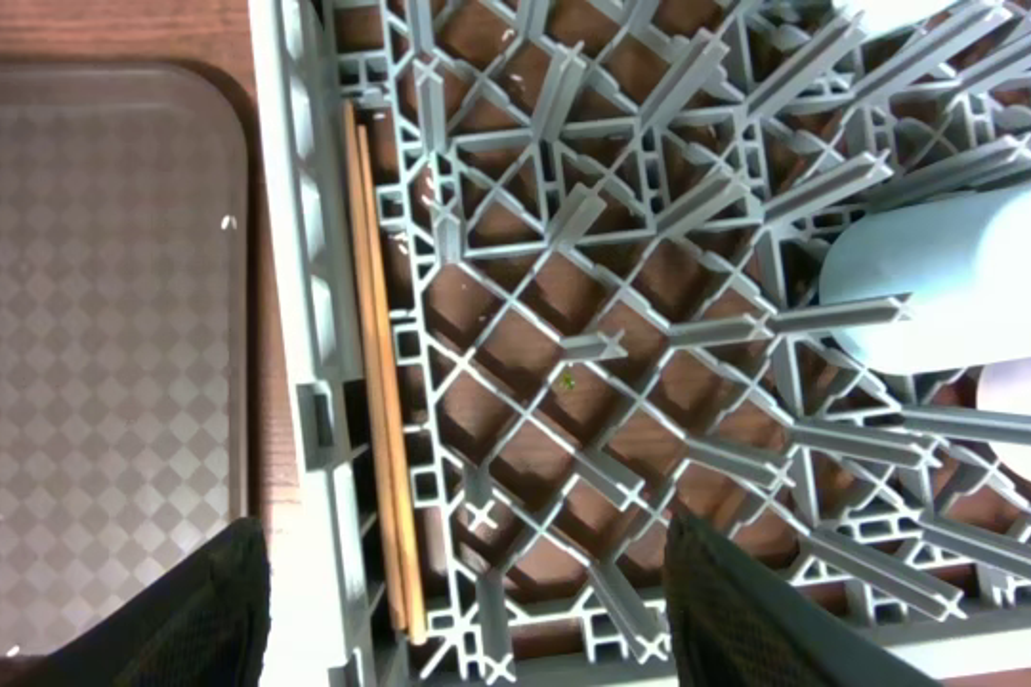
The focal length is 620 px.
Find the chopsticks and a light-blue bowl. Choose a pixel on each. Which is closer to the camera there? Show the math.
Chopsticks: pixel (380, 382), depth ≈ 28.1 cm
Light-blue bowl: pixel (953, 287), depth ≈ 21.9 cm
Compare the depths: 21.9 < 28.1
Closer: light-blue bowl
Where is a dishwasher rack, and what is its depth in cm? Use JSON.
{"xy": [304, 287], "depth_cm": 21.1}
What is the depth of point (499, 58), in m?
0.301
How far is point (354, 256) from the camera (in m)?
0.283
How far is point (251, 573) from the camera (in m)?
0.088
